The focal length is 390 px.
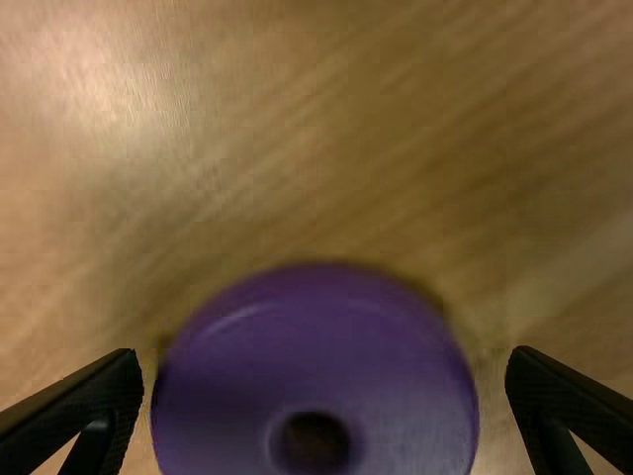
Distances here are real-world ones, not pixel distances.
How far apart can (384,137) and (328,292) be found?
0.123 ft

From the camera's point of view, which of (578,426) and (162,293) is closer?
(578,426)

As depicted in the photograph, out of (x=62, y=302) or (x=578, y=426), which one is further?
(x=62, y=302)

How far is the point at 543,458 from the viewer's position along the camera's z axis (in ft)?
0.23

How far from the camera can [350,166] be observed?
0.09 meters

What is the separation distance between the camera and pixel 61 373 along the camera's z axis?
104 mm

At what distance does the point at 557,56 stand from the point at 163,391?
0.11 m

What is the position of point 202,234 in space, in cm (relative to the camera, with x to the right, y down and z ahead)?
(-2.9, 0.0, 9.4)

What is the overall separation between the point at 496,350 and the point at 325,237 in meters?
0.05

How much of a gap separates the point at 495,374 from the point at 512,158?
0.185 feet

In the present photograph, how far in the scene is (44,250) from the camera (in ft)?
0.31

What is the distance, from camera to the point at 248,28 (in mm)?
83

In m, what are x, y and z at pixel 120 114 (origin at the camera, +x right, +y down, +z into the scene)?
(-0.046, -0.028, 0.088)

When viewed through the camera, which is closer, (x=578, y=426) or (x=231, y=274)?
(x=578, y=426)

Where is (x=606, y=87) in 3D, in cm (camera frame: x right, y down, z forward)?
(6.4, -3.3, 8.5)

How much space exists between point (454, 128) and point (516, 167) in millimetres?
18

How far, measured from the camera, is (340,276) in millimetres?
87

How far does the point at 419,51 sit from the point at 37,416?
98mm

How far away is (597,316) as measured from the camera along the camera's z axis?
0.10 meters

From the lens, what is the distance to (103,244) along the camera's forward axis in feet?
0.31

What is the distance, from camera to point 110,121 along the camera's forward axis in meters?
0.09
